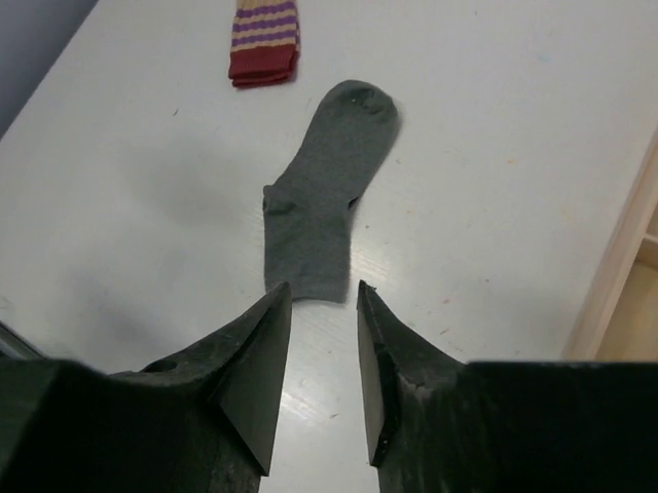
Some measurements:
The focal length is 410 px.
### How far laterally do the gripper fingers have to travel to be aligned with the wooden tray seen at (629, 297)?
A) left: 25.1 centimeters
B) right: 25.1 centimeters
B

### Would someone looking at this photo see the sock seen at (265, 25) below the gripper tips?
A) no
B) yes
A

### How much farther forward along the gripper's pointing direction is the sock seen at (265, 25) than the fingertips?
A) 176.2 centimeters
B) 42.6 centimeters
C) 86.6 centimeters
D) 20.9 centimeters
B

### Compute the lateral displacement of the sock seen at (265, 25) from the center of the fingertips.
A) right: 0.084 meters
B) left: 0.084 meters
B

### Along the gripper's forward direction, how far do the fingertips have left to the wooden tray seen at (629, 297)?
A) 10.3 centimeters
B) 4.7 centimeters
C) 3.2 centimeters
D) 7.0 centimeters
A

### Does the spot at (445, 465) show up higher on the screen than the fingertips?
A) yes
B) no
B

